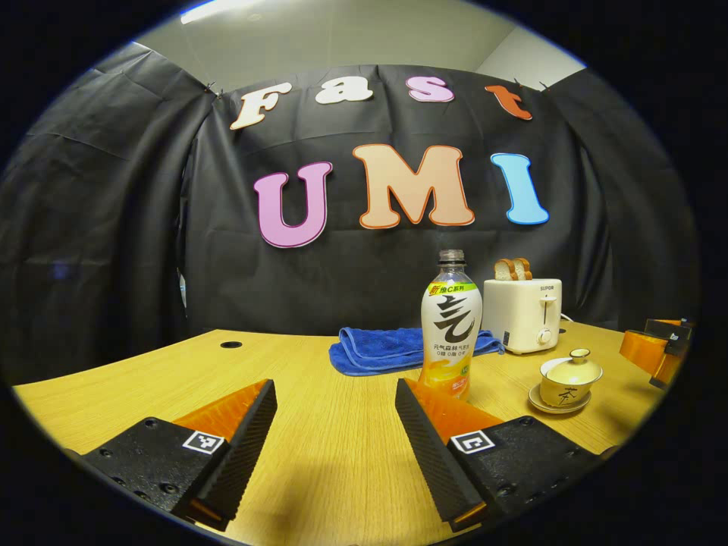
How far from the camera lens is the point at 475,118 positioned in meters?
0.70

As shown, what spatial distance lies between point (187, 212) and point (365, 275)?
0.68m

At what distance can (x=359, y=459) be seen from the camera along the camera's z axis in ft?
0.51

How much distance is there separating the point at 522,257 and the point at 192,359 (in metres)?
0.96

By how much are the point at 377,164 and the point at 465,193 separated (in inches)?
11.91

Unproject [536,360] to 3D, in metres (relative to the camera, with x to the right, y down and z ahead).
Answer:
(0.344, 0.189, 0.359)

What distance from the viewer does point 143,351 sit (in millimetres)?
481

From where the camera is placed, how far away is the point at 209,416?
0.08 metres

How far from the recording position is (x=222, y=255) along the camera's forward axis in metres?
0.72

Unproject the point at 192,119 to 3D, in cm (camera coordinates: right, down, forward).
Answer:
(-74.0, -80.2, 67.0)

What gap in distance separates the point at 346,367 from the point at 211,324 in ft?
1.86

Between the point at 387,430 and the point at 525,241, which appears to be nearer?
the point at 387,430

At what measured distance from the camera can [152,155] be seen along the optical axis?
1.719 ft

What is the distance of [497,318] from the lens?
49.9 centimetres

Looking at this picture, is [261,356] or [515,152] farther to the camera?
[515,152]

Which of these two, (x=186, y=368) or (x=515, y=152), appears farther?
(x=515, y=152)

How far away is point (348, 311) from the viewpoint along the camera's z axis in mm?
735
